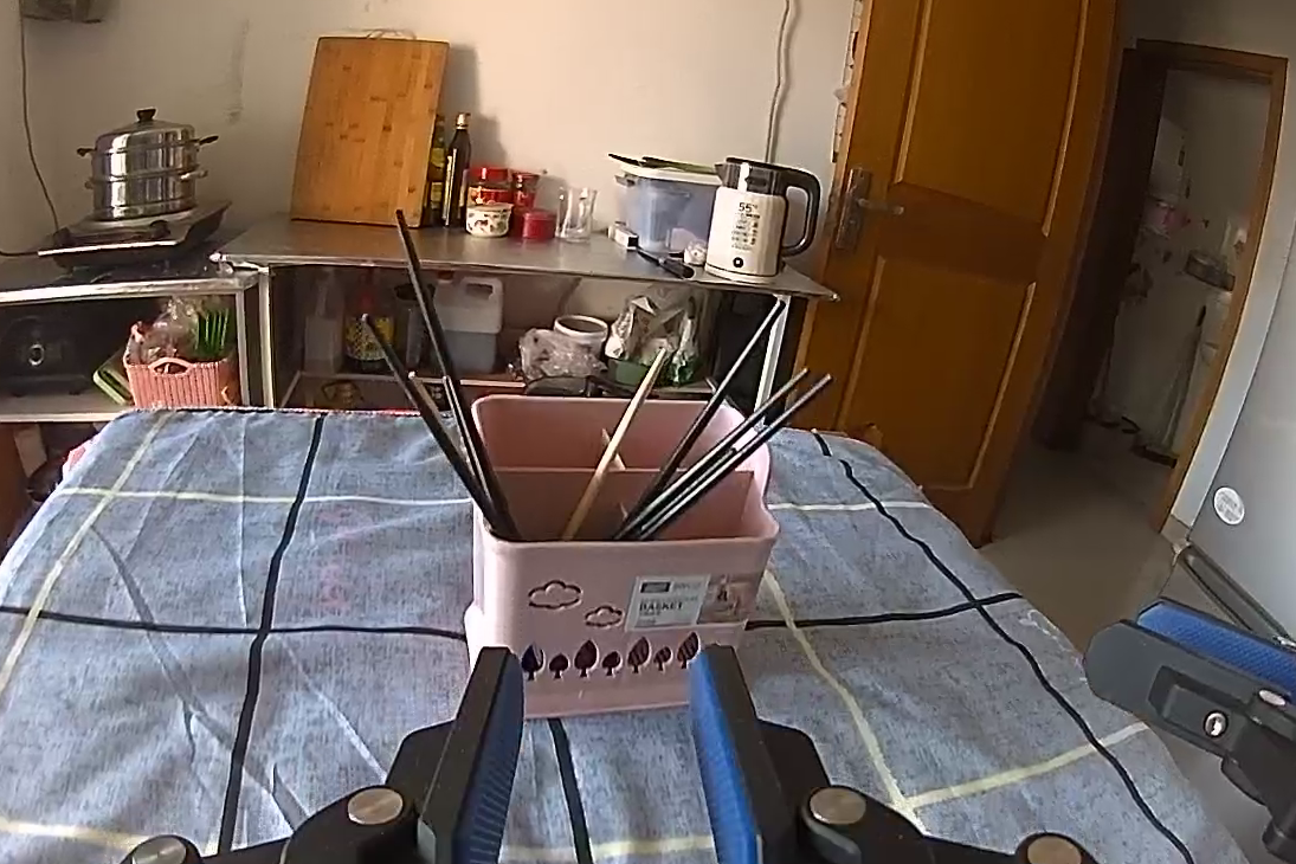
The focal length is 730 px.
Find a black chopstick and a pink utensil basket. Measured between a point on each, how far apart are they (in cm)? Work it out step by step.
Black chopstick: pixel (466, 423), depth ≈ 31.5 cm
Pink utensil basket: pixel (605, 625), depth ≈ 35.6 cm
Offset across the image ≈ 11.4 cm
Depth offset = 35.6 − 31.5 = 4.1 cm
Distance = √(offset across the image² + depth offset²) = √(11.4² + 4.1²) = 12.1 cm
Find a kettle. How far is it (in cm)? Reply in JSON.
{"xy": [749, 246], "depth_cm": 133.6}
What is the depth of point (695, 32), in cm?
151.3
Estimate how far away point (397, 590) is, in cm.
43.7
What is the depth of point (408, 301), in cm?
157.8
